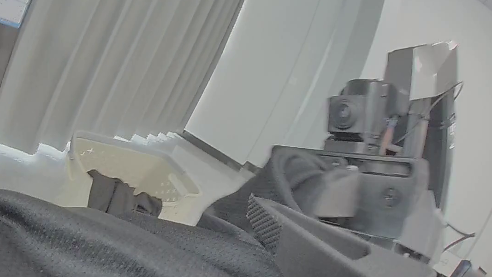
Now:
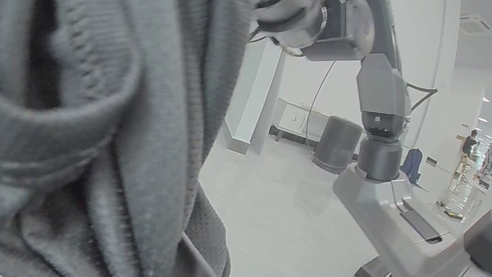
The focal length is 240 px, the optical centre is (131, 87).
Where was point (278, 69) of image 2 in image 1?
hidden
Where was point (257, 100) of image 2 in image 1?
hidden
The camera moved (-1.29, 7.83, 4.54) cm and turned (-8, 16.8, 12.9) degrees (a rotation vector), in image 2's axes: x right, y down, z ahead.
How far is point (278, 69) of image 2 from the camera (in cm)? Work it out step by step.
Same point in image 1: hidden, so can't triangulate
Depth: about 152.6 cm
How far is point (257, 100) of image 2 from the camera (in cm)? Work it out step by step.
Same point in image 1: hidden, so can't triangulate
Depth: about 158.2 cm
